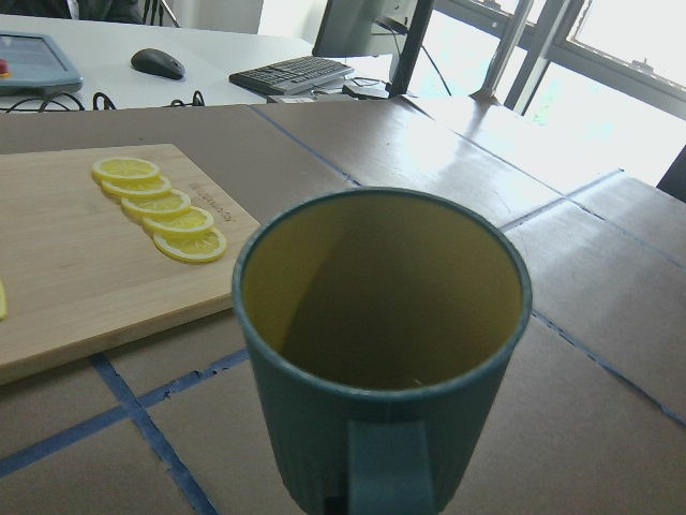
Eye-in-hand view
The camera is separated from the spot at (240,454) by 0.31 m.
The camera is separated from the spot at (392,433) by 0.11 m.
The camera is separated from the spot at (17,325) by 0.29 m.
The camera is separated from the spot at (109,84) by 0.82 m.
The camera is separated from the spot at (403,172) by 0.80 m.
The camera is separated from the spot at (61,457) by 0.26 m.
